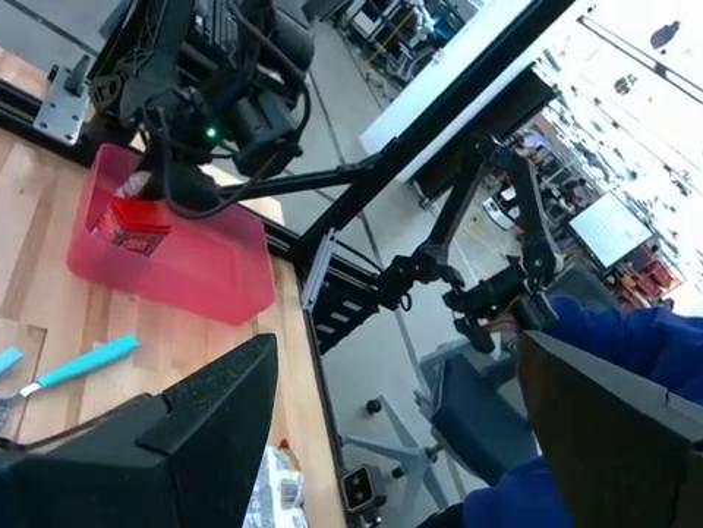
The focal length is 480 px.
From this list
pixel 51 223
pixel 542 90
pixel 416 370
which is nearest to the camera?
pixel 51 223

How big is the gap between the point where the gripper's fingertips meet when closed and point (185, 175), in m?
0.46

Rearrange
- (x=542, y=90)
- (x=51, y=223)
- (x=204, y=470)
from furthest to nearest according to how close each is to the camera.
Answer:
(x=542, y=90) → (x=51, y=223) → (x=204, y=470)

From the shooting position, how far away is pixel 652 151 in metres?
4.23

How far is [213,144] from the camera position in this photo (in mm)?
532

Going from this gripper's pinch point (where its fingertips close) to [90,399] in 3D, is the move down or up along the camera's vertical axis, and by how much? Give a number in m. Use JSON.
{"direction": "down", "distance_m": 0.110}

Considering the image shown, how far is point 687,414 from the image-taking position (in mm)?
67

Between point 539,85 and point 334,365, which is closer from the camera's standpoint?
point 334,365

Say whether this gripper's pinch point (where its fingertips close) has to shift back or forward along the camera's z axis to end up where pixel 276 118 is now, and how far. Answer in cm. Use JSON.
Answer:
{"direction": "forward", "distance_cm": 37.9}

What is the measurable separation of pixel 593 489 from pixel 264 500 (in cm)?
46.7

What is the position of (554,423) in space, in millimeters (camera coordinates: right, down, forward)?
(39, 30, 90)

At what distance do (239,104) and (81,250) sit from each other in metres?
0.23

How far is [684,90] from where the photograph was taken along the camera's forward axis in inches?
157.29

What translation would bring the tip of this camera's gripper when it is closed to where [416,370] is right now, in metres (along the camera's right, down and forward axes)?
(0.372, 0.604, 2.673)

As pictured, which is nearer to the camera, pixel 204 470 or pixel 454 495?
pixel 204 470

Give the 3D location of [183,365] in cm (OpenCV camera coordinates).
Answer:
(-19.7, 12.0, 55.8)

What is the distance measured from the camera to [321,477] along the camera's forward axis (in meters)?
0.59

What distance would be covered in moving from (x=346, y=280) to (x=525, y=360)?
0.85m

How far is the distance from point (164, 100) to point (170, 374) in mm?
301

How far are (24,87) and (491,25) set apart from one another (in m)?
4.34

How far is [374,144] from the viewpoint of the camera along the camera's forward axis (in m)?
4.93

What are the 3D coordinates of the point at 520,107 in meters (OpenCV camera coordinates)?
(1.657, -1.528, 4.625)

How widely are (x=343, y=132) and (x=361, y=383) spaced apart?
288.1 cm

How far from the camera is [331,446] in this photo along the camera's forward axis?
2.110ft

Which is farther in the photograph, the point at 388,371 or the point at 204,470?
the point at 388,371

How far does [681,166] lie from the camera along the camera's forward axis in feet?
13.31

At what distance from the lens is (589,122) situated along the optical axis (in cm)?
458.7
